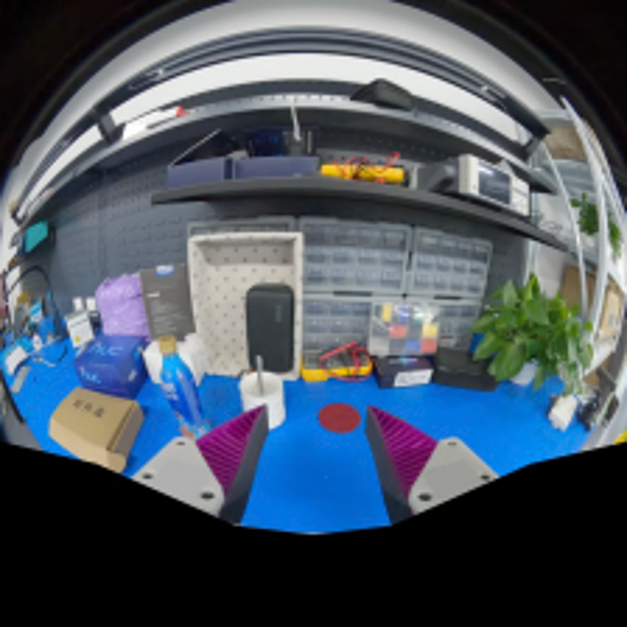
<question>Give me the range from the camera to the blue basket at pixel (113, 362). [cm] Use a full sentence.</question>
<answer>Seen from the camera, the blue basket at pixel (113, 362) lies at a depth of 41 centimeters.</answer>
<question>I want to know how far the blue table at pixel (314, 482) is from the camera. [cm] Use a full sentence.</question>
<answer>Measured from the camera, the blue table at pixel (314, 482) is 33 centimeters away.</answer>
<question>Which one's nearer, the small dark red round disc at pixel (340, 415) or the spot at pixel (295, 180)? Use a full sentence.</question>
<answer>Of the two, the small dark red round disc at pixel (340, 415) and the spot at pixel (295, 180), the one nearest the camera is the spot at pixel (295, 180).</answer>
<question>From the spot at pixel (404, 233), how far is the blue basket at pixel (113, 362) in cm? Use a full sentence.</question>
<answer>In the real scene, the spot at pixel (404, 233) and the blue basket at pixel (113, 362) are separated by 78 centimeters, point to point.</answer>
<question>Please report the distance between the lens and the spot at pixel (404, 233). [cm] Answer in a sentence.</question>
<answer>The camera's distance to the spot at pixel (404, 233) comes out to 56 centimeters.</answer>
<question>Is the spot at pixel (155, 435) more in the foreground than the spot at pixel (410, 401)? Return a boolean.</question>
<answer>True</answer>
